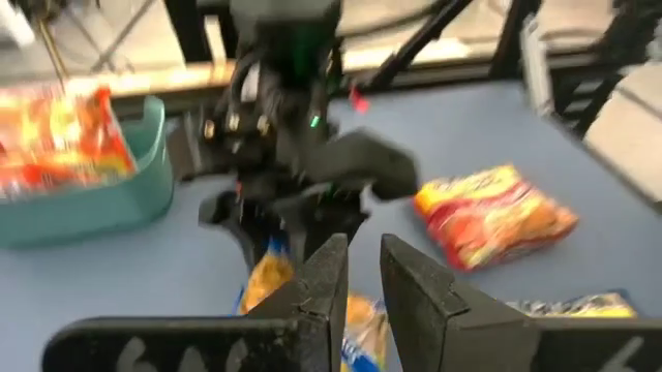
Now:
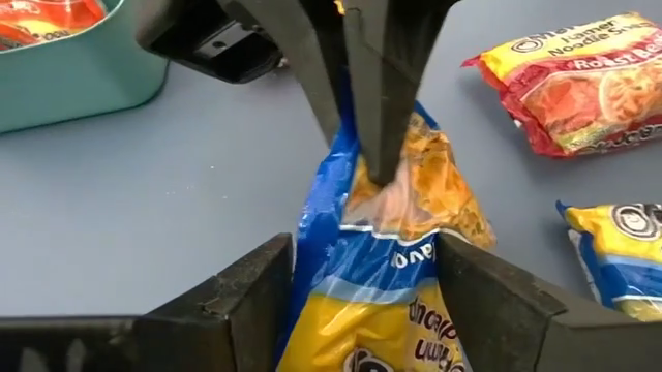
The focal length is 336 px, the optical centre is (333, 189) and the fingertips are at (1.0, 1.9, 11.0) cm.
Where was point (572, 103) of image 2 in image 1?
[471, 232]
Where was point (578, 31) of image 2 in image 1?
[474, 179]
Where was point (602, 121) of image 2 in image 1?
[488, 245]
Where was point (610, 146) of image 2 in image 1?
[497, 260]
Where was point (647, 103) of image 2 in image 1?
[513, 234]
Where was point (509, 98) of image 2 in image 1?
[432, 227]
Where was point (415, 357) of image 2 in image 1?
out of view
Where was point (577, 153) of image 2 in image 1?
[475, 268]
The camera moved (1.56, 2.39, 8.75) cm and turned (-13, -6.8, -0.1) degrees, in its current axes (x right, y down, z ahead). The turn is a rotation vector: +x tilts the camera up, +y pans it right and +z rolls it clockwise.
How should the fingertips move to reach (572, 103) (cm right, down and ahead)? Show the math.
Match in image 1: (471, 232)
Lens distortion: small
Corrected for the turn = (471, 232) rotated by (13, 6.8, 0.1) degrees = (520, 156)
Disparity in y = 156 - 103 = 53 px
Pixels from centre = 156 - 189 = -33 px
Depth = (focal length · move down - pixels from centre · move ahead) / disparity = (336 · 2.39 - (-33) · 8.75) / 53 = (803.04 - (-288.75)) / 53 = 1091.79 / 53 = 20.6 cm
Right of the camera = (x - centre x) · depth / focal length = (572 - 333) · 20.6 / 336 = 14.7 cm
Down from the camera = (y - centre y) · depth / focal length = (103 - 189) · 20.6 / 336 = -5.3 cm
From the fingertips = (right, down, depth) - fingertips = (14.7, -5.3, 20.6) - (1.0, 1.9, 11.0) = (13.7, -7.2, 9.6) cm
Is that point where the fingertips would close? no
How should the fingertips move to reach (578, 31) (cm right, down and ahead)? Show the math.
Match in image 1: (474, 179)
Lens distortion: small
Corrected for the turn = (474, 179) rotated by (13, 6.8, 0.1) degrees = (530, 98)
Disparity in y = 98 - 31 = 67 px
Pixels from centre = 98 - 189 = -91 px
Depth = (focal length · move down - pixels from centre · move ahead) / disparity = (336 · 2.39 - (-91) · 8.75) / 67 = (803.04 - (-796.25)) / 67 = 1599.29 / 67 = 23.9 cm
Right of the camera ≈ 17.7 cm
Down from the camera ≈ -11.4 cm
From the fingertips = (right, down, depth) - fingertips = (17.7, -11.4, 23.9) - (1.0, 1.9, 11.0) = (16.7, -13.3, 12.9) cm
Is that point where the fingertips would close? no
